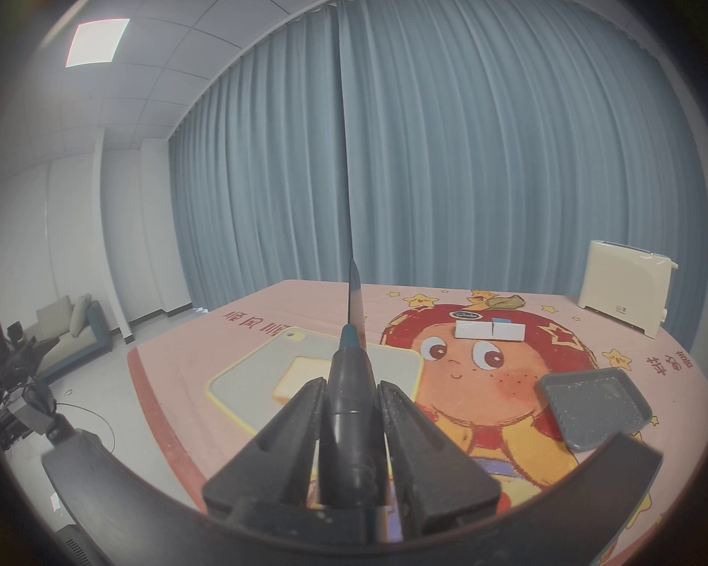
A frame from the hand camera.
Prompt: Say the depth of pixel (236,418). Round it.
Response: 7 inches

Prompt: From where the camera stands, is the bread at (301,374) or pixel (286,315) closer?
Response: the bread at (301,374)

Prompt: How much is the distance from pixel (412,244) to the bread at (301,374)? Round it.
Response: 36 inches

